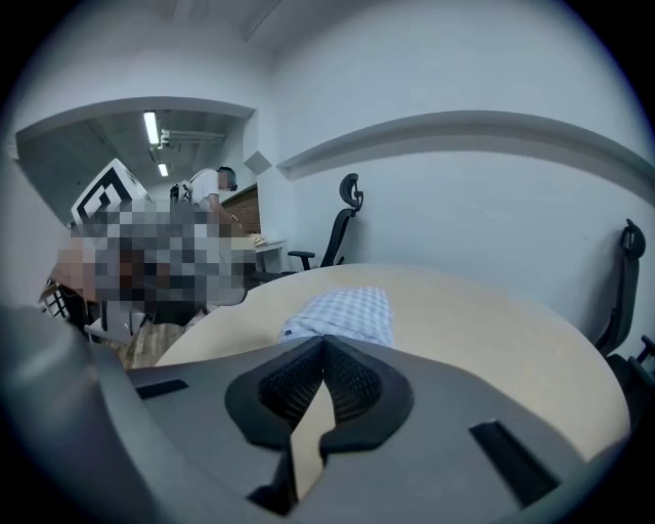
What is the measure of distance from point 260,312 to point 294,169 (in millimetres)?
1493

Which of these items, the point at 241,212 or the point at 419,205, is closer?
the point at 419,205

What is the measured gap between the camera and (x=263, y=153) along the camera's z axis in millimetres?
1271

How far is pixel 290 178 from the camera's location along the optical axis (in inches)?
58.23

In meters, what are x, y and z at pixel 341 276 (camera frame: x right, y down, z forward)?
(0.058, 0.060, 0.553)

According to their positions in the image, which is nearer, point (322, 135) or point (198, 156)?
point (322, 135)

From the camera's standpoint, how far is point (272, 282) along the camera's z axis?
515 millimetres

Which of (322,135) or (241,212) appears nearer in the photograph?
(322,135)

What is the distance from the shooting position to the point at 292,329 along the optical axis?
224 millimetres

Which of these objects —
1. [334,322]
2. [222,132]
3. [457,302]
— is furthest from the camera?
[222,132]

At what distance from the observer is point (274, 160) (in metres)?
1.35

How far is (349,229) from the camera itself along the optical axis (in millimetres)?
1154

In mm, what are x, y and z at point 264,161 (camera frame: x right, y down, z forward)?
(-606, -994, 1352)

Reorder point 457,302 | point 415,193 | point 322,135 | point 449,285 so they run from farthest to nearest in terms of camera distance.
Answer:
1. point 322,135
2. point 415,193
3. point 449,285
4. point 457,302

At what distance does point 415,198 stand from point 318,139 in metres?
0.79

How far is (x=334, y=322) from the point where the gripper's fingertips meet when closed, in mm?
121

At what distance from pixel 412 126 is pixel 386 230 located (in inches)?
25.92

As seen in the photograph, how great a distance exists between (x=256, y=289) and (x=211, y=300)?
0.37m

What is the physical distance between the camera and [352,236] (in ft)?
3.77

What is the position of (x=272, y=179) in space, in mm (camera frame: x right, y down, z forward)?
(-527, -812, 1424)

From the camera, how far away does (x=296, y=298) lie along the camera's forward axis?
1.333ft

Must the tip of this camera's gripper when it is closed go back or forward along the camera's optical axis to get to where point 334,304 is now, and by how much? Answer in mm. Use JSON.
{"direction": "forward", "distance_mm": 163}

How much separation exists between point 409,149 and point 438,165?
0.19 metres

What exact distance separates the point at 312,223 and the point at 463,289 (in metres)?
1.22

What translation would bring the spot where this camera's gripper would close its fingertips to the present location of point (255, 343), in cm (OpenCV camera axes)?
(-12.2, 10.2, 14.8)

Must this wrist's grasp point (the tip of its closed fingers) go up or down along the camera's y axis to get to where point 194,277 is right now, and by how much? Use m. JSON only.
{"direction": "up", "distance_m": 0.038}

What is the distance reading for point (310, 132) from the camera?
1004 mm
